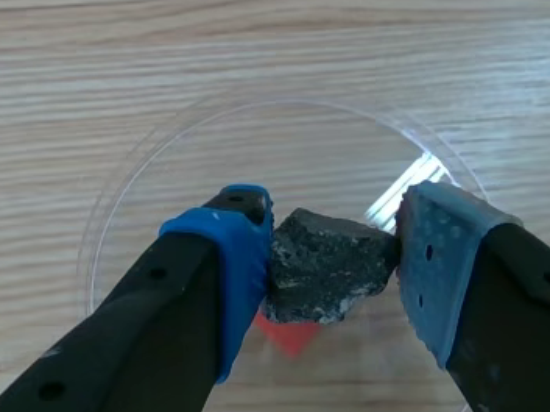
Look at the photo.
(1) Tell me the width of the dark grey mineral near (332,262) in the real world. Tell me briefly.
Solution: It's about 27 millimetres across.
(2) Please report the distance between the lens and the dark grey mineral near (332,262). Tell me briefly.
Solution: Looks like 141 millimetres.
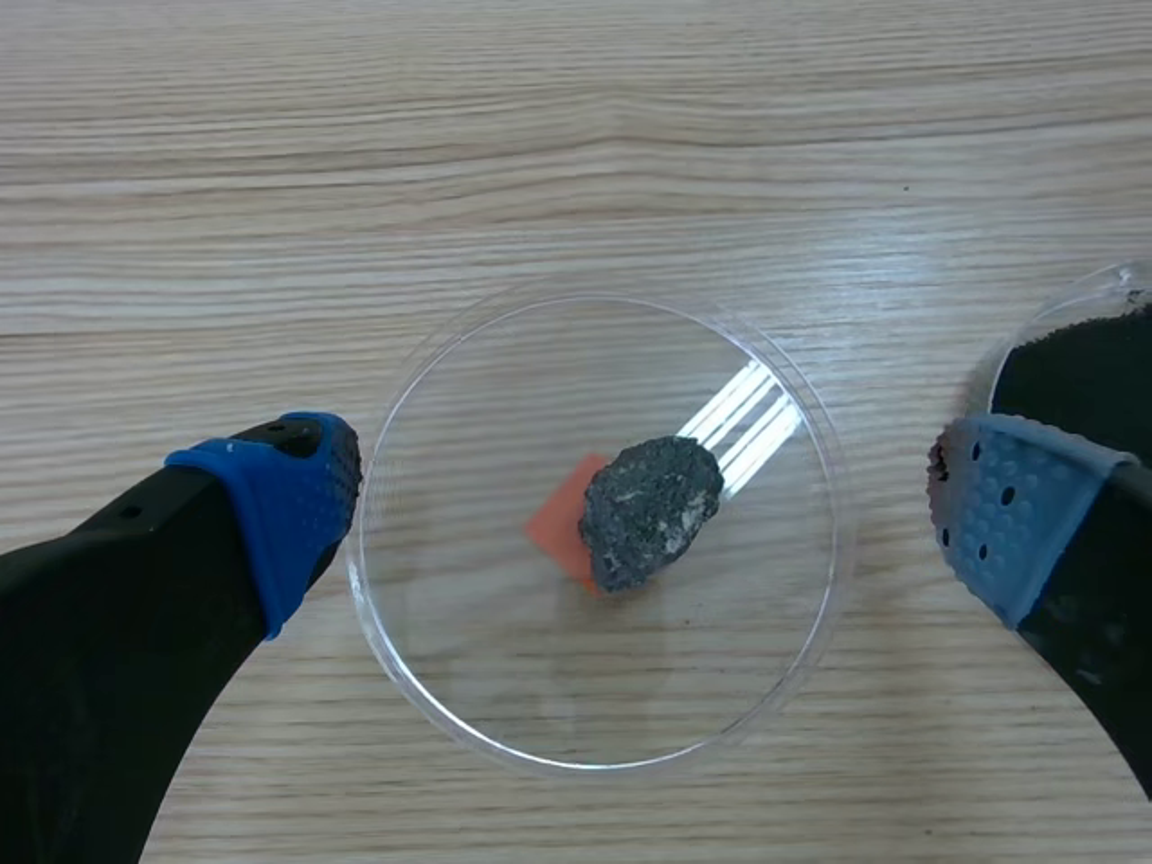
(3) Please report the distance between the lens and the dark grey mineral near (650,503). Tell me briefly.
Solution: Looks like 127 millimetres.
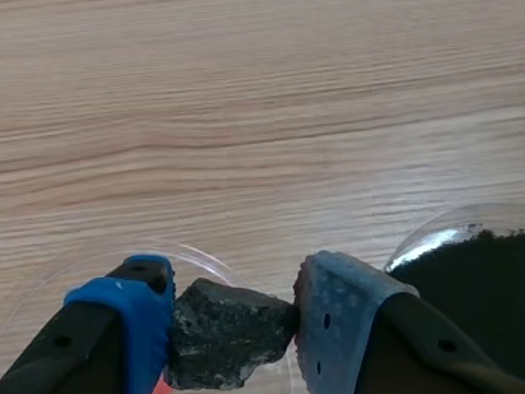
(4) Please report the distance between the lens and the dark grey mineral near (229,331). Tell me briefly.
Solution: Looks like 141 millimetres.
